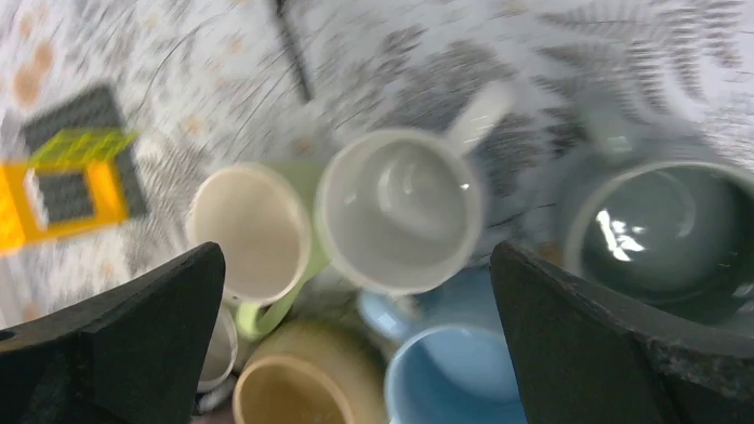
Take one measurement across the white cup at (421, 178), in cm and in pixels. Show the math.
True size ≈ 7.7 cm
Endpoints: (401, 129), (459, 270)
Size in the image = √((459 − 401)² + (270 − 129)²) = 152 px
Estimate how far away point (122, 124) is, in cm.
42.6
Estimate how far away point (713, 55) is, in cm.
25.5
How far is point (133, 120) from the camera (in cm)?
42.1
